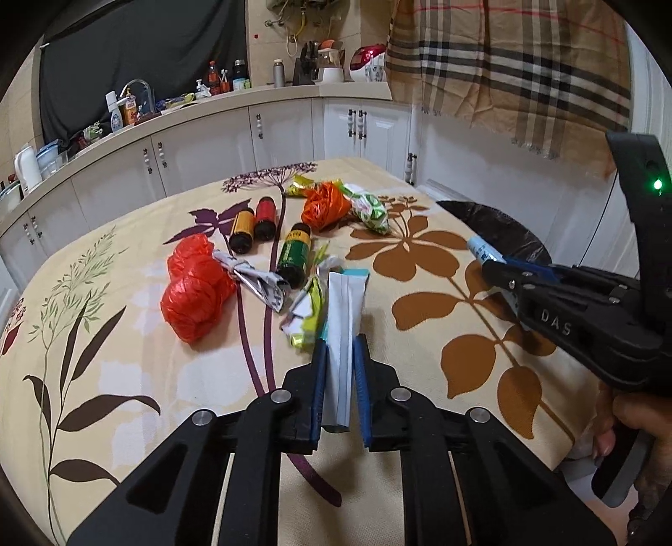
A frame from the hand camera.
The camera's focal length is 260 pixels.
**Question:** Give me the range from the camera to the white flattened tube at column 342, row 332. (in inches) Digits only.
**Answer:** 4.9

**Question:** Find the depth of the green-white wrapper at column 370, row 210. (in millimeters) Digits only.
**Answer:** 234

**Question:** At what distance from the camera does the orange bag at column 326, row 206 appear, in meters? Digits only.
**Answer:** 0.242

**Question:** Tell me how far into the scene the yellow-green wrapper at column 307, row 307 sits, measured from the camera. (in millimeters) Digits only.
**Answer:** 154

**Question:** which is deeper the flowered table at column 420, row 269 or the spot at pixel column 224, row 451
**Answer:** flowered table at column 420, row 269

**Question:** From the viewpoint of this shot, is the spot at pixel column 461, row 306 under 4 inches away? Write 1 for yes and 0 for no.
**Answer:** 0

